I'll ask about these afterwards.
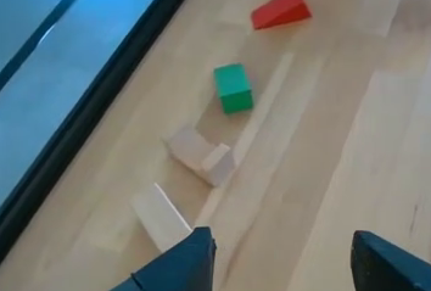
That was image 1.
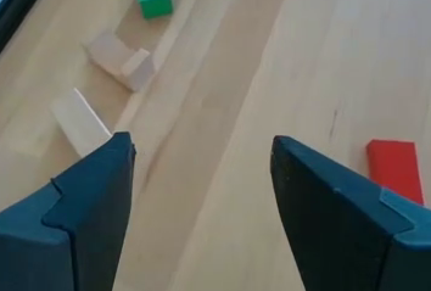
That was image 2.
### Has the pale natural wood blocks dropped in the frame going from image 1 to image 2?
no

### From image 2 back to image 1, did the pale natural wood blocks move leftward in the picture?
no

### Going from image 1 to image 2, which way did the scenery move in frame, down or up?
up

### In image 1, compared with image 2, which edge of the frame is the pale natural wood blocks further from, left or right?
left

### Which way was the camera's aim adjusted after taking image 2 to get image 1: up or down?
up

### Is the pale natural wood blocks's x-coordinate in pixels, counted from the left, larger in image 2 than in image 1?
no

